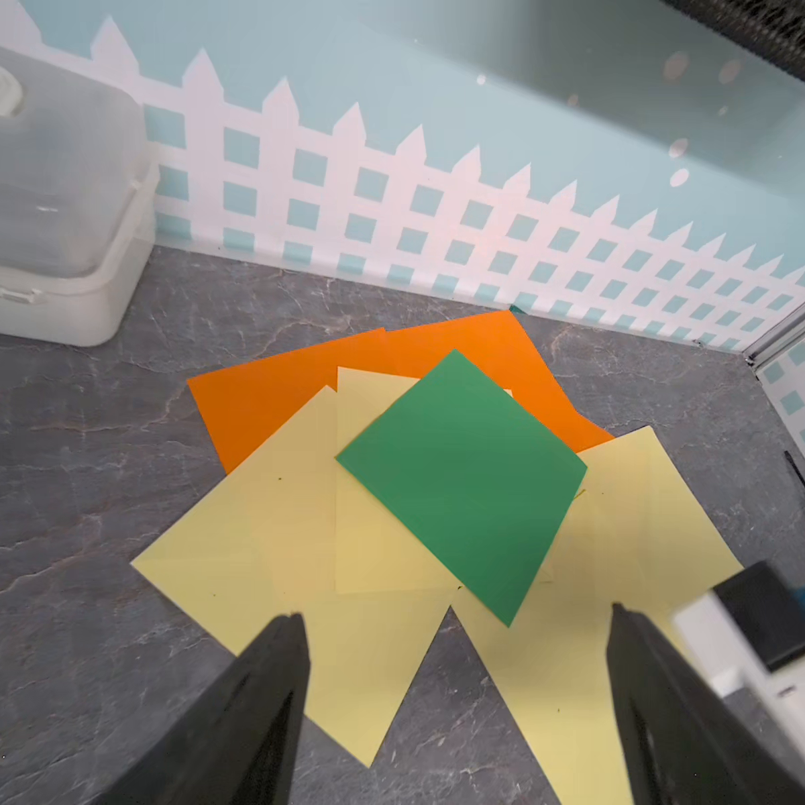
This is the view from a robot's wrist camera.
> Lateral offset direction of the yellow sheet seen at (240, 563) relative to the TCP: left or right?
left
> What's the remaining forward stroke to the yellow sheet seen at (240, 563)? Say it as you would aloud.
seven inches
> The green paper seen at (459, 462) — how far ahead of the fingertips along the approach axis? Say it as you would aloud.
eleven inches
